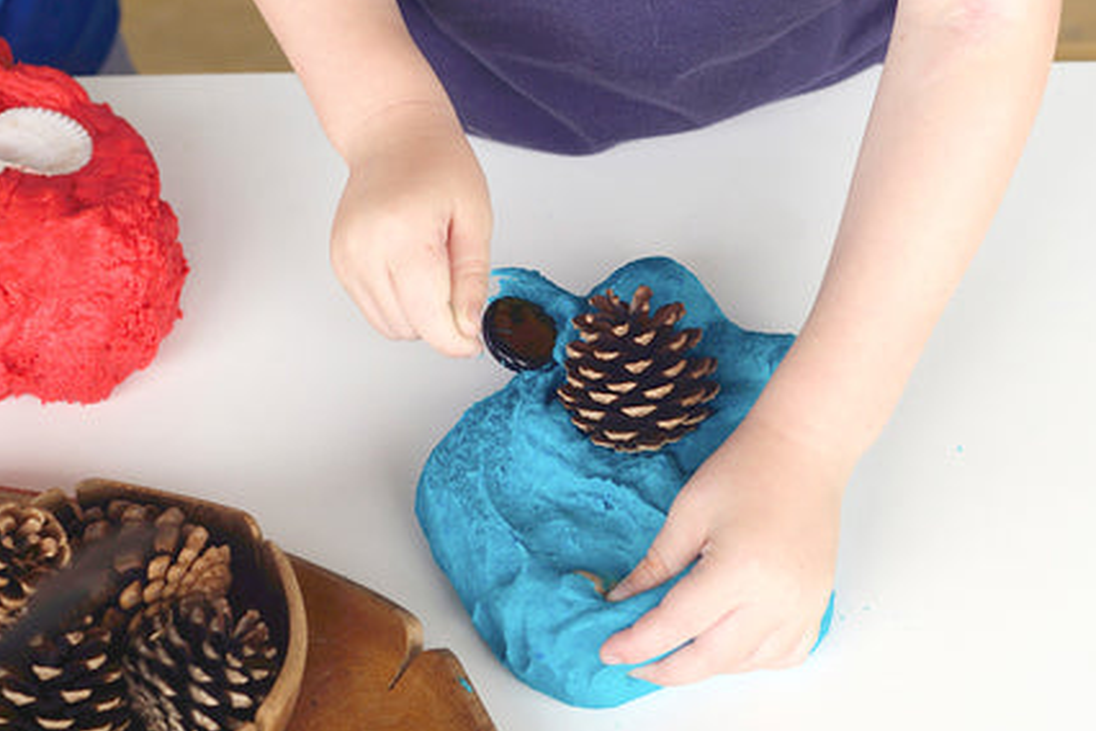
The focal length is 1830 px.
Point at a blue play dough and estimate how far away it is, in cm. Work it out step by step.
Pixel: (572, 495)
Opposite edges: (500, 655), (675, 263)
Size in the image = √((675 − 500)² + (655 − 263)²) = 429 px
Actual size ≈ 16.3 cm
Distance = focal length × actual size ÷ size in the image = 1830 × 16.3 ÷ 429 = 69.5 cm
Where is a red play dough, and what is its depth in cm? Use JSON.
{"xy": [9, 232], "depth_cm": 70.7}
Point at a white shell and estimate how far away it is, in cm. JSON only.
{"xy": [32, 142], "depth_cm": 74.2}
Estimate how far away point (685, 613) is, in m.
0.65
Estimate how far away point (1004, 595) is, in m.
0.69
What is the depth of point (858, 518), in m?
0.71
